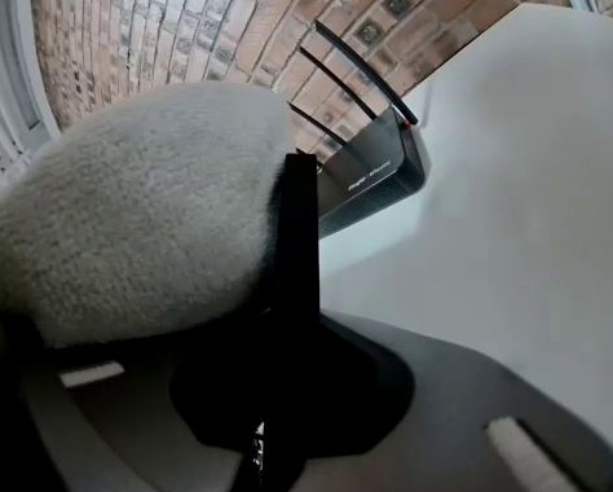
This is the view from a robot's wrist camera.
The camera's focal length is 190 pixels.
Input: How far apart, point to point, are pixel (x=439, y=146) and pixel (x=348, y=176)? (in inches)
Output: 5.3
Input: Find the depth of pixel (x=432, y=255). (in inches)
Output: 6.6
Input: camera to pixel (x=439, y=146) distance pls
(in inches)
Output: 8.0
